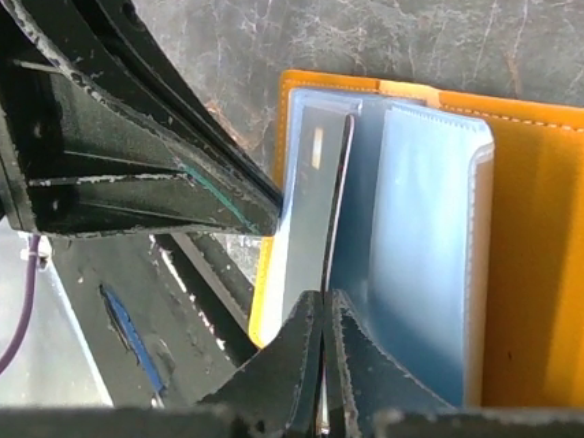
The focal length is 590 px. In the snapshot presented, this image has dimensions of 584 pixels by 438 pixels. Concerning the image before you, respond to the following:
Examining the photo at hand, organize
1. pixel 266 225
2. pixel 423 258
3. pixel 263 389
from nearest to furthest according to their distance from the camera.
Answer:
pixel 263 389
pixel 423 258
pixel 266 225

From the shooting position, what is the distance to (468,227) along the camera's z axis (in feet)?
0.345

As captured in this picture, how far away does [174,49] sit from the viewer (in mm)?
298

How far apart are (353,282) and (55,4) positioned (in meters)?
0.105

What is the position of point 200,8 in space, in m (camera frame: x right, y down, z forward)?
(-0.041, -0.096, 0.274)

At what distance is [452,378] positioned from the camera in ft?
0.364

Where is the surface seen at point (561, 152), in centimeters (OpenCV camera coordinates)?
(4.9, -1.2, 10.4)

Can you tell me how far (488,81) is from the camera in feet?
0.479

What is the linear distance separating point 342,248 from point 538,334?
2.32 inches

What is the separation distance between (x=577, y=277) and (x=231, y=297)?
18.1 cm

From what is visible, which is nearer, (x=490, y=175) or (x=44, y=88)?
(x=490, y=175)

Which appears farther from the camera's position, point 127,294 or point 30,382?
point 30,382

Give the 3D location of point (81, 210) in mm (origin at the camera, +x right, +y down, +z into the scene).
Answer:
(-71, -3, 205)

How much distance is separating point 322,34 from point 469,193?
0.115 meters

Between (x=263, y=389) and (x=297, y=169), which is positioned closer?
(x=263, y=389)

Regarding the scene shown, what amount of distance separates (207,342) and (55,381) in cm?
25.2

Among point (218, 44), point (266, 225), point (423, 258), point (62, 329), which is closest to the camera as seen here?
point (423, 258)

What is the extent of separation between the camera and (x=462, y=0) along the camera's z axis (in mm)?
153

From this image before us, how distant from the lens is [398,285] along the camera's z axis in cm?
13.0

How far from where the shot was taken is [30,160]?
18.0cm

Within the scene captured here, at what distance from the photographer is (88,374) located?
399 mm

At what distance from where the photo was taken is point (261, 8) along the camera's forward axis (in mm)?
233

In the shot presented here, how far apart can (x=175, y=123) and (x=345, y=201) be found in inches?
2.41
